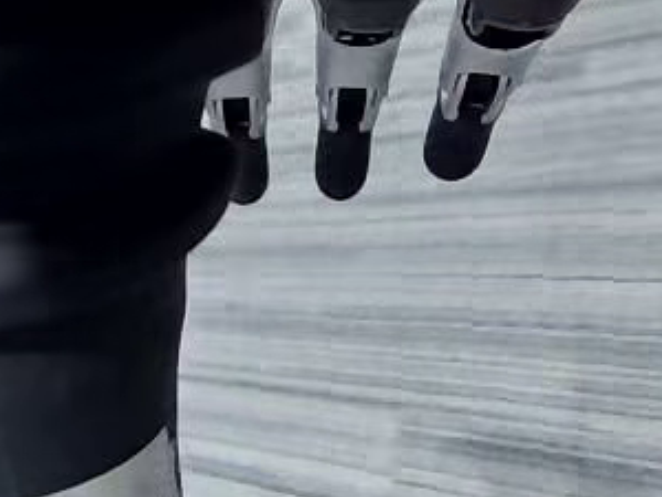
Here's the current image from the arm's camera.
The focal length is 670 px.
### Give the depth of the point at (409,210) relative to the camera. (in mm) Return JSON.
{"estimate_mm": 703}

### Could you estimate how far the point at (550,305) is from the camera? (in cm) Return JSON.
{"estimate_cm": 60.6}

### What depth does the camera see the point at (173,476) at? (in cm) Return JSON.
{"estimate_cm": 7.8}

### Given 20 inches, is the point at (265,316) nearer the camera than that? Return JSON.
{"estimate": false}

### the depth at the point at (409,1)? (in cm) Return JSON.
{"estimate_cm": 14.0}

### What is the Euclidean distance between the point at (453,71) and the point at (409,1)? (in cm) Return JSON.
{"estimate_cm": 2.3}

